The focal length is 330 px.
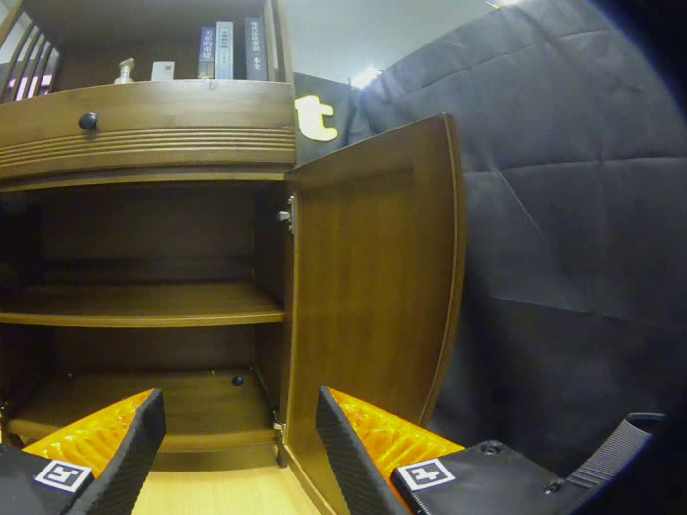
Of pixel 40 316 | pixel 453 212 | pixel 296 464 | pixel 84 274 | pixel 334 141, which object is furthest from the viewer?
pixel 334 141

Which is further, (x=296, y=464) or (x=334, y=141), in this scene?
(x=334, y=141)

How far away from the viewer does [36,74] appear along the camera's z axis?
0.354m

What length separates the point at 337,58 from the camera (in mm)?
1365

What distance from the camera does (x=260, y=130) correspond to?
39.0 cm

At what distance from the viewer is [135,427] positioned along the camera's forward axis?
3.36 inches

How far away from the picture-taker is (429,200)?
20.3 centimetres

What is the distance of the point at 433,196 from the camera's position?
0.199m

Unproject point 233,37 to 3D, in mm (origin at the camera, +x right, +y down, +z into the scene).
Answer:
(-179, -535, 489)

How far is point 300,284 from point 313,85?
1.359 meters

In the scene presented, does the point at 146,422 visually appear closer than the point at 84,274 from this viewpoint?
Yes

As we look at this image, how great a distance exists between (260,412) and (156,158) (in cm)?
57.1

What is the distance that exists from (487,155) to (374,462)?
1041mm

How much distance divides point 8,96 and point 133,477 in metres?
0.770

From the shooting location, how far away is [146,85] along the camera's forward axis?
0.308 m

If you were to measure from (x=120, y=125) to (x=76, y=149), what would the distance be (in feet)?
0.228

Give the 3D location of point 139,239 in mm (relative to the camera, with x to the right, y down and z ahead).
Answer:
(-479, -51, 636)

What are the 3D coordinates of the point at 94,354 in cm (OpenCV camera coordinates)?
(-62.5, 29.9, 59.4)

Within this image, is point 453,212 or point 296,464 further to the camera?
point 296,464

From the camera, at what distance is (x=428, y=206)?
0.671 feet

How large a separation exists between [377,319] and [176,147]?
329 mm

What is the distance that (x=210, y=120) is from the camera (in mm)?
356

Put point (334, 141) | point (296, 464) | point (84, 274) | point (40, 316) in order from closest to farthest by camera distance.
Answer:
point (40, 316)
point (296, 464)
point (84, 274)
point (334, 141)
